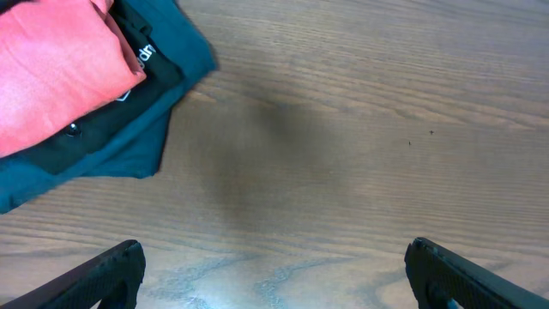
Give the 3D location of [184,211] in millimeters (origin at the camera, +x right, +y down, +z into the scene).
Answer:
(-102, 63, 310)

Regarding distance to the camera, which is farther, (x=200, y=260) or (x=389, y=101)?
(x=389, y=101)

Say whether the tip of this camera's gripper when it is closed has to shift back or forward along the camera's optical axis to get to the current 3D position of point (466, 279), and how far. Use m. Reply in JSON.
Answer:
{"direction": "back", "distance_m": 0.028}

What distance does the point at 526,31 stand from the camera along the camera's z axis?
452 mm

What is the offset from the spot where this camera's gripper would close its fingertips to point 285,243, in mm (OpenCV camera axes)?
(10, 64, 215)

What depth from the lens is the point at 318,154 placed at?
1.139 ft

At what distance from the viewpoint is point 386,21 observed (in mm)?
428

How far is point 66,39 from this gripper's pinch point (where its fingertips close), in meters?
0.222

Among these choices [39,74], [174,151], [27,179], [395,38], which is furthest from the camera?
[395,38]

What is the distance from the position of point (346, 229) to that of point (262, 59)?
24.7 centimetres

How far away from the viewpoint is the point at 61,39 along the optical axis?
202 millimetres

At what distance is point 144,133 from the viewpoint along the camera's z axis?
1.004ft

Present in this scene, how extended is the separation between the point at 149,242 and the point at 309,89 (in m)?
0.267

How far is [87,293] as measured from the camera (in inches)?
2.66

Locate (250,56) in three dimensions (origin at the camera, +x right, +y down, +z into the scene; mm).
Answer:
(-36, -136, 382)

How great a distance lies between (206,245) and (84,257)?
0.406 ft

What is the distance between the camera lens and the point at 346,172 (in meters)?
0.344

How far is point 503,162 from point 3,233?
59.7 cm

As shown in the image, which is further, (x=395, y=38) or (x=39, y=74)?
(x=395, y=38)

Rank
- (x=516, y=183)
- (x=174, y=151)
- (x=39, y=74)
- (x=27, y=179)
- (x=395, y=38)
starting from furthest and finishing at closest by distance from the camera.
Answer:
(x=395, y=38), (x=516, y=183), (x=174, y=151), (x=27, y=179), (x=39, y=74)

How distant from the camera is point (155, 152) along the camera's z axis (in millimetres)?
313

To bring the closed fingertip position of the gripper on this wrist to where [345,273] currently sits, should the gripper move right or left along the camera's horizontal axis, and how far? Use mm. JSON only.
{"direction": "right", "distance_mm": 77}

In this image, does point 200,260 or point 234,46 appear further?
point 234,46

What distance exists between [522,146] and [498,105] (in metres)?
0.066

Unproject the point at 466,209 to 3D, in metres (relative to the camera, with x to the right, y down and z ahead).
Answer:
(0.237, 0.067, 0.345)

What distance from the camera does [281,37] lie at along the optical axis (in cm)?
39.8

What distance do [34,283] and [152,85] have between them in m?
0.228
